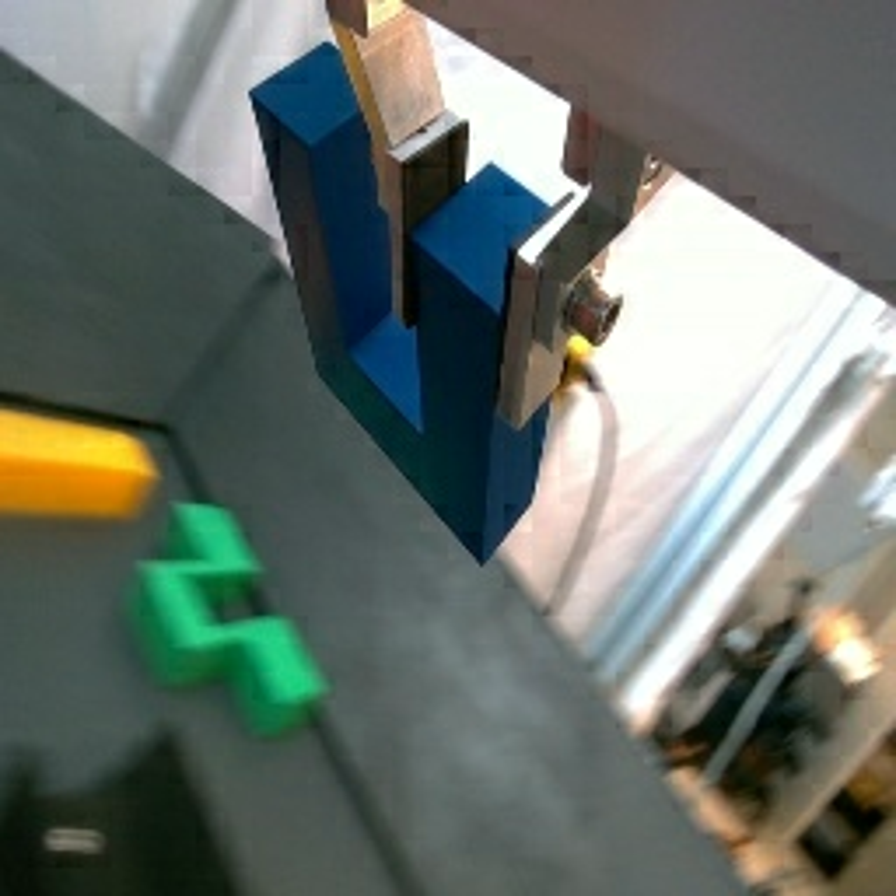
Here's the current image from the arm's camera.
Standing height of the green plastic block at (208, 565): 30 millimeters
